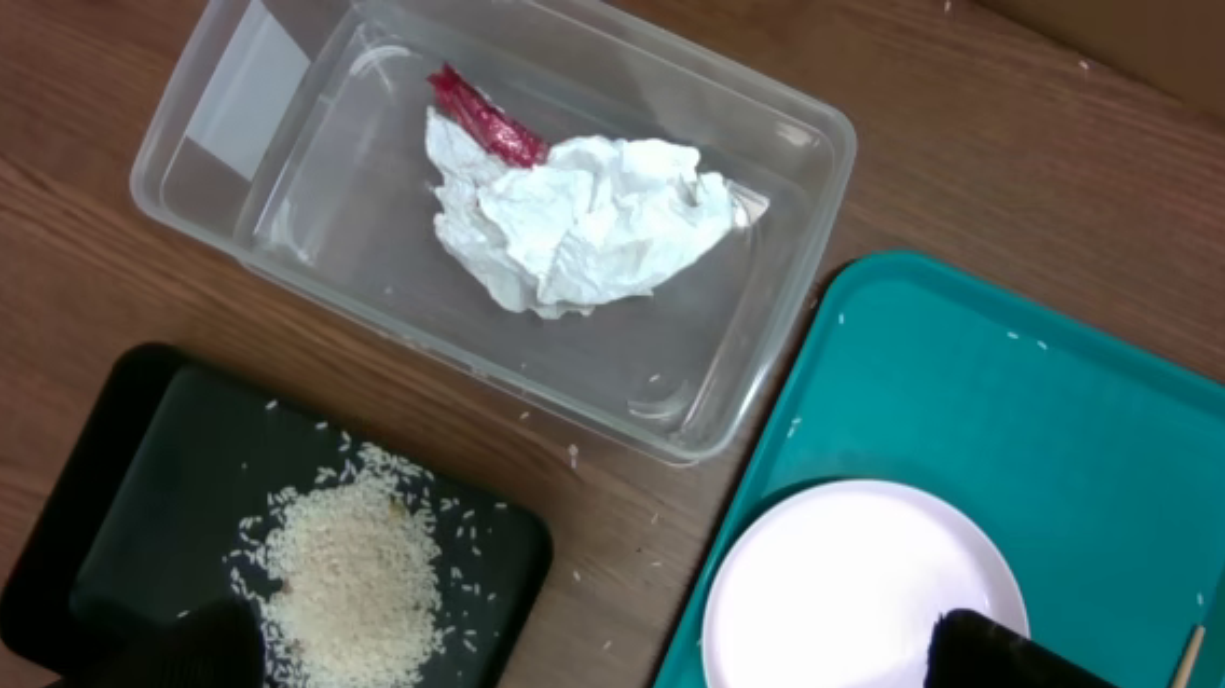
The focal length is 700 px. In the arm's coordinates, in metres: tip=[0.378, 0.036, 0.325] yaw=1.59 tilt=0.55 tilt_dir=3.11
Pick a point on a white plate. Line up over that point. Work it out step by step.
White plate: at (861, 559)
Where the gripper would land: (579, 494)
Offset right in the image: about 0.167 m
Offset up in the image: about -0.037 m
Image right, in the arm's axes = (cos(yaw), sin(yaw)) = (cos(1.59), sin(1.59)) = (-0.019, 1.000)
Image up, in the arm's axes = (-sin(yaw), cos(yaw)) = (-1.000, -0.019)
Move = offset right * image right + offset up * image up = 0.167 * (-0.019, 1.000) + (-0.037) * (-1.000, -0.019) = (0.034, 0.168) m
New position = tip + move = (0.378, 0.036) + (0.034, 0.168) = (0.412, 0.204) m
Distance to move = sqrt(0.034^2 + 0.168^2) = 0.171 m
Lined up to begin with (within 0.02 m)? 0.171 >= 0.02, so no
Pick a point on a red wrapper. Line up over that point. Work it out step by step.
Red wrapper: at (501, 136)
Where the gripper would land: (579, 494)
Offset right in the image: about -0.046 m
Offset up in the image: about 0.200 m
Image right, in the arm's axes = (cos(yaw), sin(yaw)) = (cos(1.59), sin(1.59)) = (-0.019, 1.000)
Image up, in the arm's axes = (-sin(yaw), cos(yaw)) = (-1.000, -0.019)
Move = offset right * image right + offset up * image up = -0.046 * (-0.019, 1.000) + 0.200 * (-1.000, -0.019) = (-0.199, -0.050) m
New position = tip + move = (0.378, 0.036) + (-0.199, -0.050) = (0.179, -0.014) m
Distance to move = sqrt((-0.199)^2 + (-0.050)^2) = 0.205 m
Lined up to begin with (within 0.02 m)? 0.205 >= 0.02, so no
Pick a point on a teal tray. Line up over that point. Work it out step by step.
Teal tray: at (962, 395)
Where the gripper would land: (579, 494)
Offset right in the image: about 0.233 m
Offset up in the image: about 0.062 m
Image right, in the arm's axes = (cos(yaw), sin(yaw)) = (cos(1.59), sin(1.59)) = (-0.019, 1.000)
Image up, in the arm's axes = (-sin(yaw), cos(yaw)) = (-1.000, -0.019)
Move = offset right * image right + offset up * image up = 0.233 * (-0.019, 1.000) + 0.062 * (-1.000, -0.019) = (-0.066, 0.232) m
New position = tip + move = (0.378, 0.036) + (-0.066, 0.232) = (0.312, 0.268) m
Distance to move = sqrt((-0.066)^2 + 0.232^2) = 0.241 m
Lined up to begin with (within 0.02 m)? 0.241 >= 0.02, so no
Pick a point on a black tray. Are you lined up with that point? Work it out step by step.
Black tray: at (186, 453)
Where the gripper would land: (579, 494)
Offset right in the image: about -0.240 m
Offset up in the image: about 0.022 m
Image right, in the arm's axes = (cos(yaw), sin(yaw)) = (cos(1.59), sin(1.59)) = (-0.019, 1.000)
Image up, in the arm's axes = (-sin(yaw), cos(yaw)) = (-1.000, -0.019)
Move = offset right * image right + offset up * image up = -0.240 * (-0.019, 1.000) + 0.022 * (-1.000, -0.019) = (-0.017, -0.240) m
New position = tip + move = (0.378, 0.036) + (-0.017, -0.240) = (0.361, -0.204) m
Distance to move = sqrt((-0.017)^2 + (-0.240)^2) = 0.241 m
Lined up (within 0.02 m)? 0.241 >= 0.02, so no
